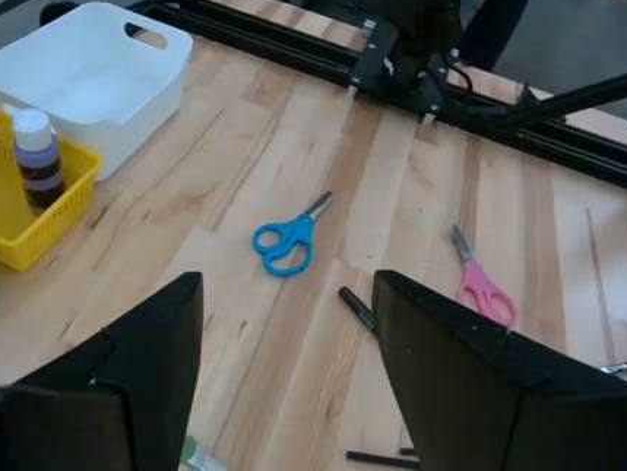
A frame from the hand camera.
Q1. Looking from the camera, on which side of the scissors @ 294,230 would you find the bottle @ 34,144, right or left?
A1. Left

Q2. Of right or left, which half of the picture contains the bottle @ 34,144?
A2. Left

